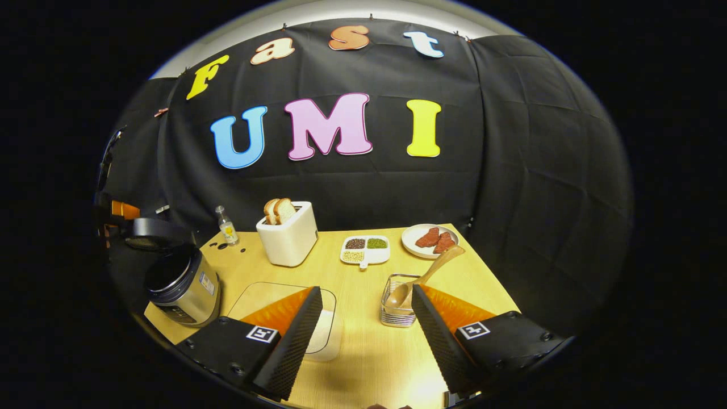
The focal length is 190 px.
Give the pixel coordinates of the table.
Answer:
(363, 351)

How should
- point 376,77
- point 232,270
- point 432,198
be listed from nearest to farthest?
point 232,270, point 376,77, point 432,198

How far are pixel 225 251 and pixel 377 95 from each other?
0.99 m

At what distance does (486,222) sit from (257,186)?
115.1 cm

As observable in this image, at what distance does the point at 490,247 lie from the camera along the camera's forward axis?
0.78m

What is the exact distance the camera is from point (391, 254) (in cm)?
56.7

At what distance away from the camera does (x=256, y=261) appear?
0.55 meters

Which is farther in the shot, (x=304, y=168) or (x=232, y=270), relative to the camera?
(x=304, y=168)

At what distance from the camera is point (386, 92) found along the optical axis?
0.63 metres

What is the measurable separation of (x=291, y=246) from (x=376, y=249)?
0.27 metres

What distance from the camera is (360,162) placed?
739 mm

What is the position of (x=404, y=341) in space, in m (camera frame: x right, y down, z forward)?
(0.078, 0.293, 0.260)

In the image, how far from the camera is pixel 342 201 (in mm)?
793

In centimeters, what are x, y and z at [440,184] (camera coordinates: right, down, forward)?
(36.5, -13.3, 81.6)

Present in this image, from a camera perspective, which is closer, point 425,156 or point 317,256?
point 317,256

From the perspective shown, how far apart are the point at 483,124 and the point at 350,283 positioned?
1034 millimetres

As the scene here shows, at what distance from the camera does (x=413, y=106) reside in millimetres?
667

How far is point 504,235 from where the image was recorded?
698 mm
